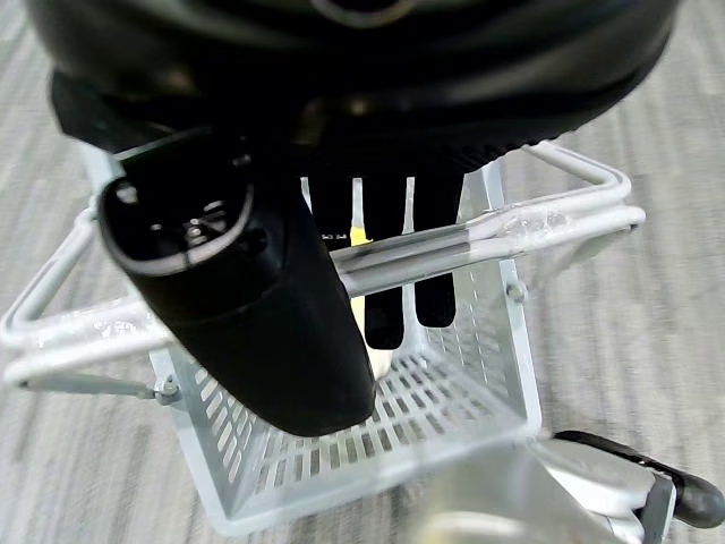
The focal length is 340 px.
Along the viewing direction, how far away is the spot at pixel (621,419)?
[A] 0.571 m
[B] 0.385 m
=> A
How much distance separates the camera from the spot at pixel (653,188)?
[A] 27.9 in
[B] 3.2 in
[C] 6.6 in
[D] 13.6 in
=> A
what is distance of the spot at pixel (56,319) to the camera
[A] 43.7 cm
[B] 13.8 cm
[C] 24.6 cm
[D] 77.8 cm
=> B
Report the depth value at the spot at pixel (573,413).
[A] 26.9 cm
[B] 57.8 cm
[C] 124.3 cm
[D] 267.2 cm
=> B
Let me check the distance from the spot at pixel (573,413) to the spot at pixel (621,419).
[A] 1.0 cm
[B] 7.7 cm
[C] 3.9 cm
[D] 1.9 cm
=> B
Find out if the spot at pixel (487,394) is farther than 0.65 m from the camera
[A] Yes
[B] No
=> B
